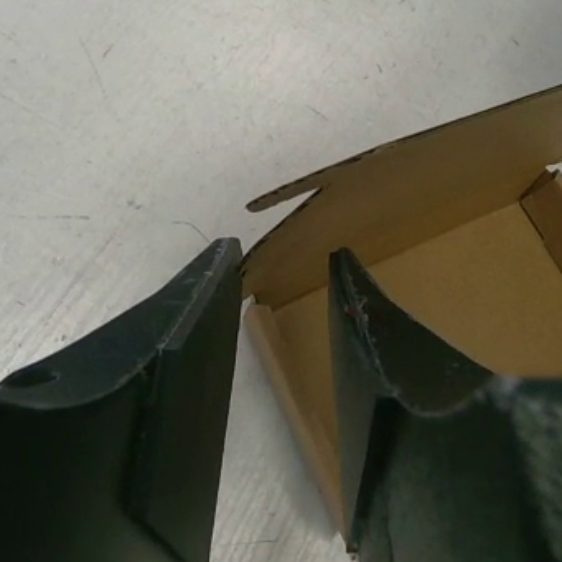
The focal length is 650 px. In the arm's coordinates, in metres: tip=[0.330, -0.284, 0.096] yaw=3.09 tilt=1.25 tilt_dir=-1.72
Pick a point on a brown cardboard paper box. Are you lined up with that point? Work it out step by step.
Brown cardboard paper box: pixel (478, 239)
Where the gripper would land if lowered straight down: (227, 313)
Offset right in the image ≈ 0.097 m
Offset up in the image ≈ 0.034 m
Image right, in the arm's axes = (cos(yaw), sin(yaw)) = (cos(3.09), sin(3.09)) = (-0.999, 0.052)
Image up, in the arm's axes = (-sin(yaw), cos(yaw)) = (-0.052, -0.999)
Move = offset right × image right + offset up × image up = 0.097 × (-0.999, 0.052) + 0.034 × (-0.052, -0.999) = (-0.099, -0.029) m
Target = tip + move = (0.330, -0.284) + (-0.099, -0.029) = (0.231, -0.313) m
Distance to move = √((-0.099)² + (-0.029)²) = 0.103 m
Lined up (within 0.02 m)? 0.103 ≥ 0.02, so no
